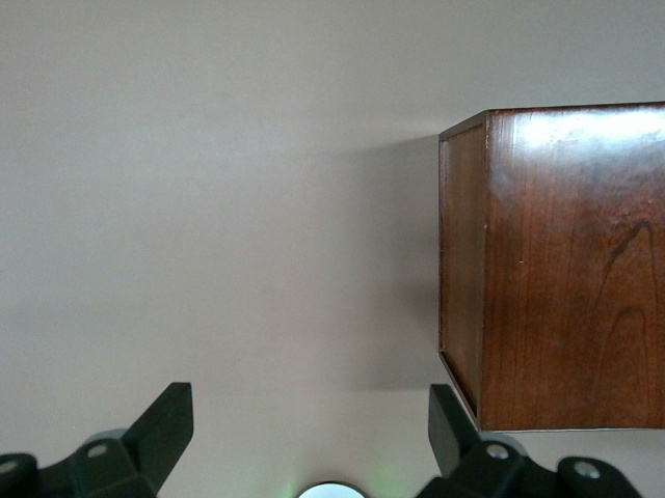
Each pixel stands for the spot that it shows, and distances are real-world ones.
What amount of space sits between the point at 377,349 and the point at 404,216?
21.9 centimetres

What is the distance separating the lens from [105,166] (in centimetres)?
61.6

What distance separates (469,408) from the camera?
482 mm

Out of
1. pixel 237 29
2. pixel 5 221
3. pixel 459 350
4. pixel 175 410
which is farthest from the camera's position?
pixel 5 221

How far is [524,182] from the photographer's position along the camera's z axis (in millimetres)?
393

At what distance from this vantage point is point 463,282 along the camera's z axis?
489 mm

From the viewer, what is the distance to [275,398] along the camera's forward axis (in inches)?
26.56

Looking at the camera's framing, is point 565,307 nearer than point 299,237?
Yes

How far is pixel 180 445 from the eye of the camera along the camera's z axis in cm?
14.4

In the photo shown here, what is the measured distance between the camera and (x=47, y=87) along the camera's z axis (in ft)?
1.961

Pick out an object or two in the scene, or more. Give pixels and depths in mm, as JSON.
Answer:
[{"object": "box", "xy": [556, 265], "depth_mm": 406}]

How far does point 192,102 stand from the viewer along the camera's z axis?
1.951ft

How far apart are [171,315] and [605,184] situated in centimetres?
61.7

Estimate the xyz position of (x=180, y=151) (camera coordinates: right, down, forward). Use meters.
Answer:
(-0.236, -0.154, 0.608)

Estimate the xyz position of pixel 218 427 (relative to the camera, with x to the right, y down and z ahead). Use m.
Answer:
(-0.201, 0.300, 0.688)

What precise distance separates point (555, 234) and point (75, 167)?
0.669 m

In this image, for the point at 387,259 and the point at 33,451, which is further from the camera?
the point at 33,451

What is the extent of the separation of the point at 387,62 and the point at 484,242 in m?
0.322
